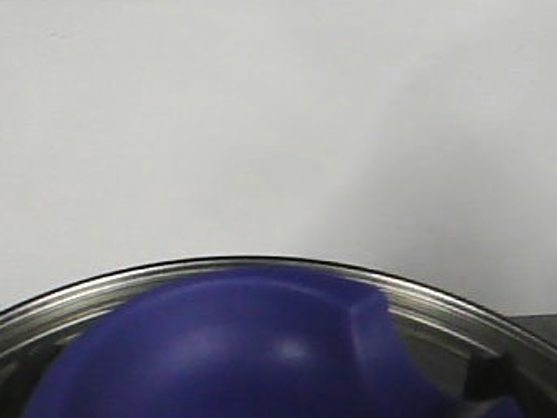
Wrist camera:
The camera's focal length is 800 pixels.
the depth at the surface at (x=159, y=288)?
Its depth is about 4.4 in.
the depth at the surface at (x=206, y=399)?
Its depth is about 4.2 in.
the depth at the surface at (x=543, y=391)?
Its depth is about 3.9 in.
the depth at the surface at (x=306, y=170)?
Its depth is about 17.3 in.
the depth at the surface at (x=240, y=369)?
Its depth is about 4.3 in.
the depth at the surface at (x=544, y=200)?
Its depth is about 18.4 in.
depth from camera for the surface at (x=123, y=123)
About 16.1 in.
